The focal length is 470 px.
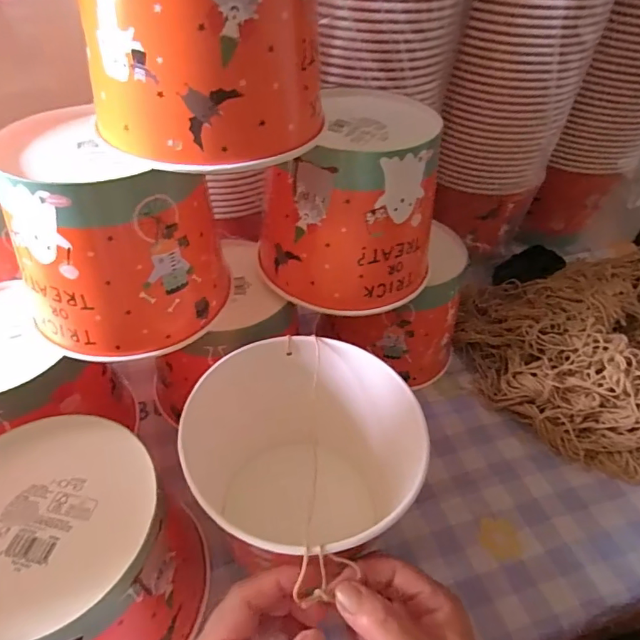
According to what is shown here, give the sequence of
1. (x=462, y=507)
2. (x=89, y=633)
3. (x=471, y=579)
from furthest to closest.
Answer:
1. (x=462, y=507)
2. (x=471, y=579)
3. (x=89, y=633)

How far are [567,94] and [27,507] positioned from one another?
59.9cm

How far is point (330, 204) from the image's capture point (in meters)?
0.341

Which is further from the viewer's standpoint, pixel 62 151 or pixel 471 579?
pixel 471 579

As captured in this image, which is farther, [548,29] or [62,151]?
[548,29]

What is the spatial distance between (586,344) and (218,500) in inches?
15.43

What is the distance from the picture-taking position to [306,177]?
0.336 metres

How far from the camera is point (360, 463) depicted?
16.58 inches

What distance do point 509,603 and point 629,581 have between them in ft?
0.339

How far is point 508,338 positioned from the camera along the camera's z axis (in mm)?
525

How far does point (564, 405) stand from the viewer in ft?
1.568

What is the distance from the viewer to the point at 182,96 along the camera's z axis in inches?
10.02

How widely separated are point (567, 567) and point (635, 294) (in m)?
0.325

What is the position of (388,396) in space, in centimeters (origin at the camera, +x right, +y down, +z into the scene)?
(5.2, 5.9, 36.5)

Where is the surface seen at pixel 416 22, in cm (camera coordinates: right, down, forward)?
(8.2, -25.3, 39.8)

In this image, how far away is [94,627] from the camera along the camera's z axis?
9.70 inches

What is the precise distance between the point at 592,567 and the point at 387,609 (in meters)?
0.239

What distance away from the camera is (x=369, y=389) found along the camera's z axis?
1.252 feet

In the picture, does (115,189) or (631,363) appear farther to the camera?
(631,363)

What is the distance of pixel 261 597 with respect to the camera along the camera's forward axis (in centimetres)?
25.9

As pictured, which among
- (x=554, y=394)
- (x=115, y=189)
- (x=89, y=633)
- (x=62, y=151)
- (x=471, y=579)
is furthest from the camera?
(x=554, y=394)

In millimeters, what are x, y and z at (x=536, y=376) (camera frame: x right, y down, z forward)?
(222, 57, 490)

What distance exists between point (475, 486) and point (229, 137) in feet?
1.204
